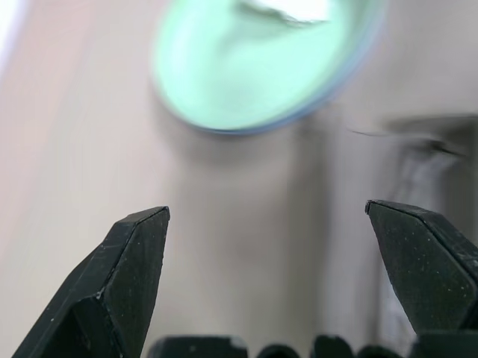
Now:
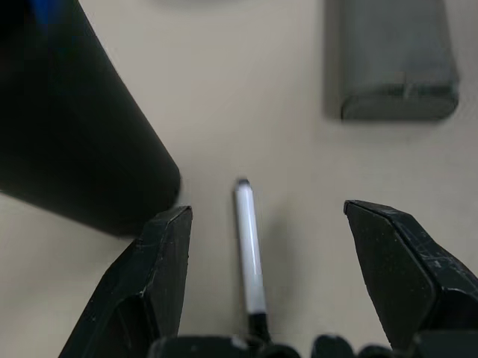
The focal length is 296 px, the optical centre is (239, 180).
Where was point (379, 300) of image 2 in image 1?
on the gripper
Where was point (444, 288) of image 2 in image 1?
on the gripper
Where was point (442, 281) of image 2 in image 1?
on the gripper
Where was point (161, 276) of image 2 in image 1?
on the gripper
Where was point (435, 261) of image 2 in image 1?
on the gripper
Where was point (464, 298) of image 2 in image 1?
on the gripper
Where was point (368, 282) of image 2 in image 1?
on the gripper
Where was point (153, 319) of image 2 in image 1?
on the gripper
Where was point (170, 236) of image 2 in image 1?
on the gripper
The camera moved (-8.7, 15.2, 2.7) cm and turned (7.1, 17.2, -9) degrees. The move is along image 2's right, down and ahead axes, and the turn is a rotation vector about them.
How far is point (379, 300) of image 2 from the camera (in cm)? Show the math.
In image 1: it moves with the camera, so can't triangulate
Estimated depth ≈ 8.0 cm
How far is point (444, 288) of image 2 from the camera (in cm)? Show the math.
In image 1: it moves with the camera, so can't triangulate
Estimated depth ≈ 5.8 cm
